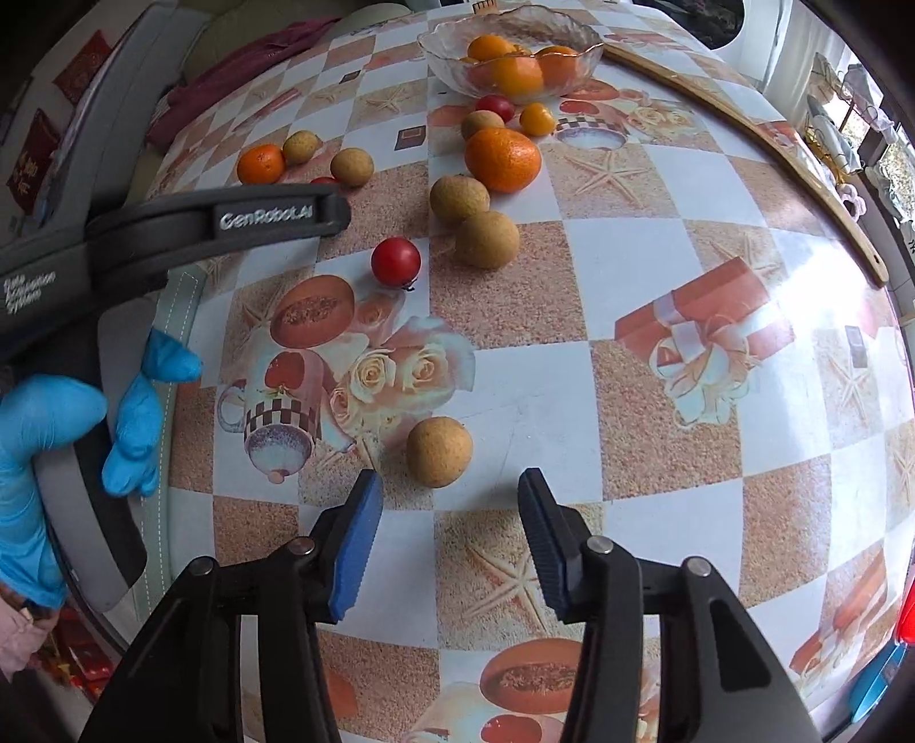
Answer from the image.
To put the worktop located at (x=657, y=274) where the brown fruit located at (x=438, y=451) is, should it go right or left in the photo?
left
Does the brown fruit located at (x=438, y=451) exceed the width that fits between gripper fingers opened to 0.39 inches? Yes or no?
Yes.
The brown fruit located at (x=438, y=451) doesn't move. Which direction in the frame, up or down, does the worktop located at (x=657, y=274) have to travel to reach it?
down
